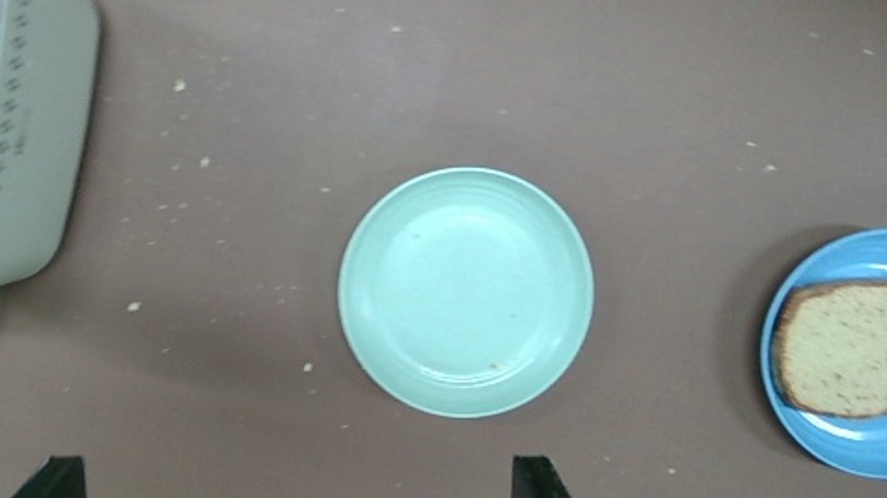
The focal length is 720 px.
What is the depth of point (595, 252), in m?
0.591
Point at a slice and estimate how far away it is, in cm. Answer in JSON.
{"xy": [856, 340], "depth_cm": 56.6}
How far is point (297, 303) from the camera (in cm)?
59.5
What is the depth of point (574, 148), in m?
0.589
